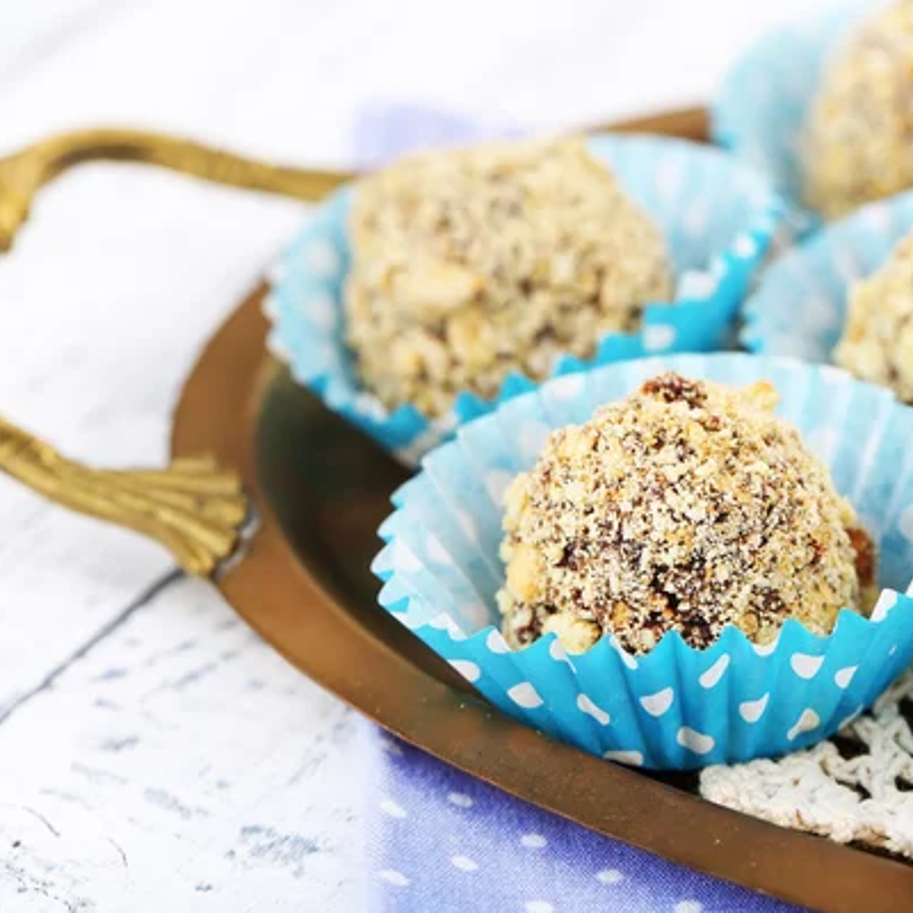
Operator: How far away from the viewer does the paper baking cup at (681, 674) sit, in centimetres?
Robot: I'd say 25.3 cm.
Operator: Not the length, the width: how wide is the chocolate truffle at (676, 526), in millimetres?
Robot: Around 35 mm, I'd say.
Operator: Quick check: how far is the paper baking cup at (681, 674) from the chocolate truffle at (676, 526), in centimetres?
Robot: Roughly 1.5 cm in a straight line.
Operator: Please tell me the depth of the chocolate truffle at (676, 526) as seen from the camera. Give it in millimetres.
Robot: Roughly 255 mm.
